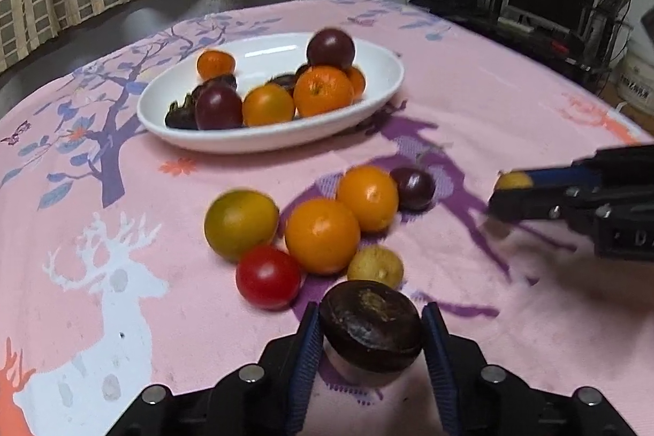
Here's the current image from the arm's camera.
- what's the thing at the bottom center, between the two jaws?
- A shiny dark brown, rounded fruit-like item
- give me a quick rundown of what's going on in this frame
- A black gripper is holding a dark brown, rounded item above a table with a pink patterned tablecloth. Several small orange, red, green and purple fruits sit loose on the cloth, with more in a white oval dish behind them. Another black gripper comes in from the right side.
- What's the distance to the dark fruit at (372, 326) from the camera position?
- about 10.4 centimeters
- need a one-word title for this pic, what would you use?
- Fruit
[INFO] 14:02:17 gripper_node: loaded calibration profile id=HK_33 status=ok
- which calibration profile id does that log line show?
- The log line shows calibration profile id HK_33.
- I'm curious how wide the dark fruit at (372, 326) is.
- about 3.4 centimeters
